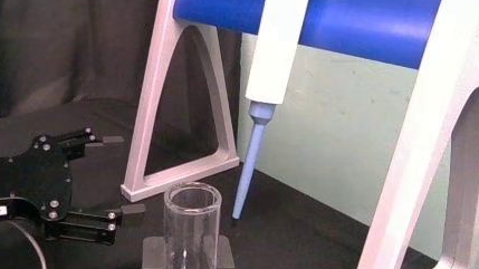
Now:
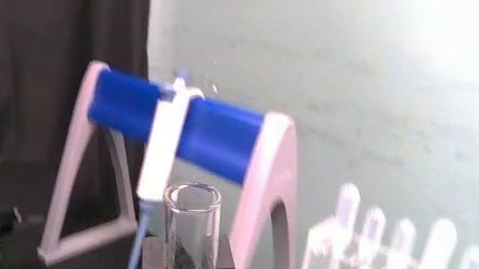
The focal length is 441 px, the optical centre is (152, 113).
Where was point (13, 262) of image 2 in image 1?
[95, 201]
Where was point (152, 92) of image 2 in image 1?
out of view
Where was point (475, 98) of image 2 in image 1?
out of view
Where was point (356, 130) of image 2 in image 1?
out of view
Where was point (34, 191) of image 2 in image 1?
[116, 126]
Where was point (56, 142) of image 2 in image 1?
[139, 75]
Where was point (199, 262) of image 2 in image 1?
moved
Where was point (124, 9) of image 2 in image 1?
out of view
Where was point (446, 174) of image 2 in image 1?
out of view
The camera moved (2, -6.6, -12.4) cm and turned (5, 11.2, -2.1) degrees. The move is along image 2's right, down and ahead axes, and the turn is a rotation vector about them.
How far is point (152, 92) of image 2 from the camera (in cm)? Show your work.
Match in image 1: out of view, so can't triangulate
Depth by eye ≈ 50.5 cm
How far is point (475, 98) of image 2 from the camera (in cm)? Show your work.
Match in image 1: out of view, so can't triangulate
Depth by eye ≈ 60.6 cm
